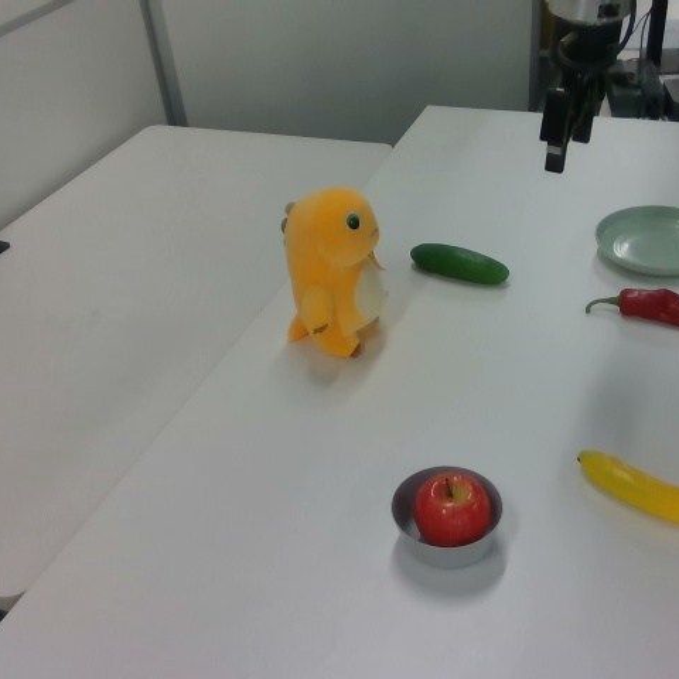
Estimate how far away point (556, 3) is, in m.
0.920
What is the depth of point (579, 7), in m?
0.901
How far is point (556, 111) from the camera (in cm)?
95.7
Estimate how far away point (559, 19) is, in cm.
96.0
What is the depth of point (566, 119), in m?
0.950
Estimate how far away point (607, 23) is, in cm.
92.3
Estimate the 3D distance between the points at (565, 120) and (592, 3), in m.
0.122
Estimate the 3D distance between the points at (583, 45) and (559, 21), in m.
0.047
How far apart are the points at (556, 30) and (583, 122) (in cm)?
14.8
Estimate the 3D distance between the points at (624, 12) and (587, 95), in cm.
9.7
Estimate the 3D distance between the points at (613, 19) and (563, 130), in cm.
12.4
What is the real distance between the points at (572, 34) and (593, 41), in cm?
2.4
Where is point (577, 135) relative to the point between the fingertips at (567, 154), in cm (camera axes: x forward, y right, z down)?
2.6, 1.8, -3.0
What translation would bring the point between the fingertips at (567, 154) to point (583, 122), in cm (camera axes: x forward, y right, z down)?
1.4, 2.2, -4.3
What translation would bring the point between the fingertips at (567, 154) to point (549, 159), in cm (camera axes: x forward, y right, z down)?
-4.8, -3.2, 1.5
